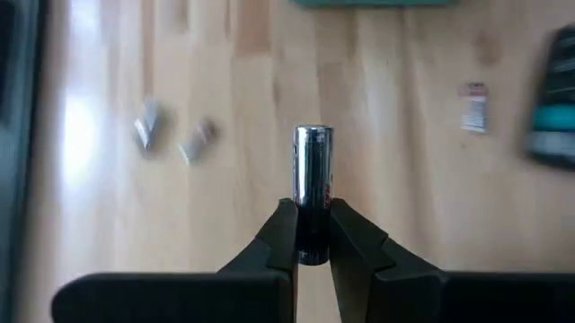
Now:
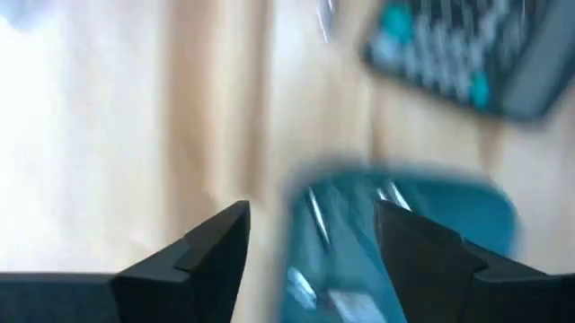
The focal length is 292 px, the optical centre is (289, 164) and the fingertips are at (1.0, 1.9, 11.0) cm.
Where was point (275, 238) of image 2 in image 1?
out of view
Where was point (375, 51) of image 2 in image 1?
[545, 148]
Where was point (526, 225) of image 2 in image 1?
out of view
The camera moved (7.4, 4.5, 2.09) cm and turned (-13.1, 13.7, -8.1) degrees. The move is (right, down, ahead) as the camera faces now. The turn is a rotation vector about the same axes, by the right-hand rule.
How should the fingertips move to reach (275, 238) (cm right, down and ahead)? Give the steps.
Same point in image 1: out of view, so can't triangulate
Depth by eye ≈ 25.6 cm
Right of the camera = (x - centre x) × depth / focal length = (275 - 289) × 25.6 / 292 = -1.2 cm
Down from the camera = (y - centre y) × depth / focal length = (238 - 164) × 25.6 / 292 = 6.5 cm
Offset = (right, down, depth) - fingertips = (-1.2, 6.5, 25.6) - (1.0, 1.9, 11.0) = (-2.2, 4.6, 14.6) cm
Is that point where the fingertips would close? no
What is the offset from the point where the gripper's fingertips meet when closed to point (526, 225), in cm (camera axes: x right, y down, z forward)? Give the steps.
Same point in image 1: out of view, so can't triangulate
Depth by eye ≈ 26.4 cm
Right of the camera ≈ 21.8 cm
Down from the camera ≈ 5.7 cm
Offset = (right, down, depth) - fingertips = (21.8, 5.7, 26.4) - (1.0, 1.9, 11.0) = (20.8, 3.8, 15.4) cm
Is that point where the fingertips would close? no
